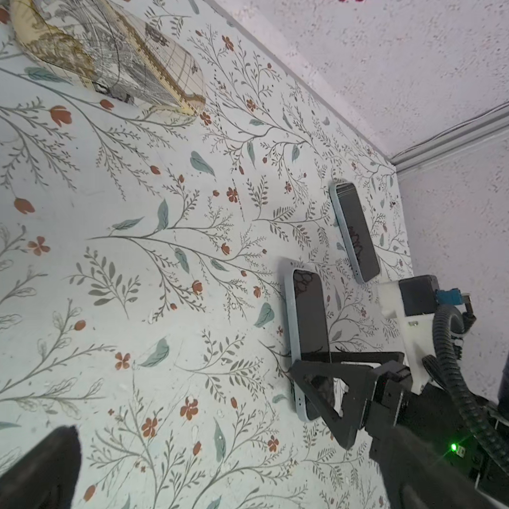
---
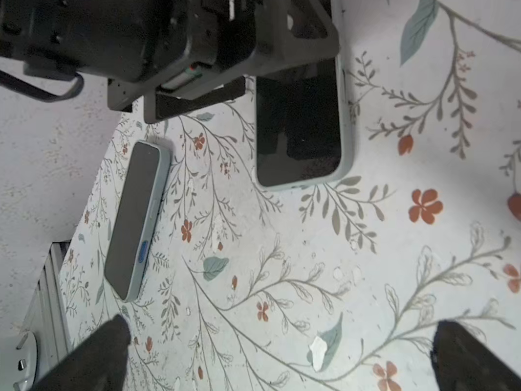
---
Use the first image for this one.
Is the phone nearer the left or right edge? right
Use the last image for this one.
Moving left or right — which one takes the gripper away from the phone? right
